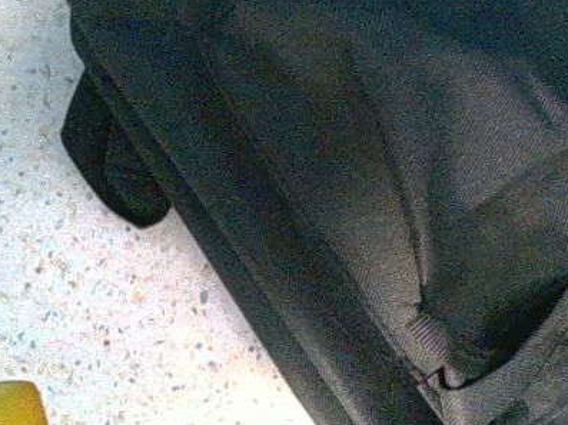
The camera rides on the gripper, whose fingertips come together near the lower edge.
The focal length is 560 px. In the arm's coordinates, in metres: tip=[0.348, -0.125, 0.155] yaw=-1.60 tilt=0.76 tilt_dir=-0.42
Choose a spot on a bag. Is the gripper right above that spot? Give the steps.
Bag: at (419, 98)
Spot straight below the gripper: (204, 368)
Offset right in the image ≈ 0.048 m
Offset up in the image ≈ 0.082 m
Image right, in the arm's axes = (cos(yaw), sin(yaw)) = (cos(-1.60), sin(-1.60)) = (-0.029, -1.000)
Image up, in the arm's axes = (-sin(yaw), cos(yaw)) = (1.000, -0.029)
Move = offset right · image right + offset up · image up = 0.048 · (-0.029, -1.000) + 0.082 · (1.000, -0.029) = (0.081, -0.050) m
Target = tip + move = (0.348, -0.125) + (0.081, -0.050) = (0.429, -0.175) m
Length of the move = √(0.081² + (-0.050)²) = 0.095 m
Lined up (within 0.02 m)? 0.095 ≥ 0.02, so no
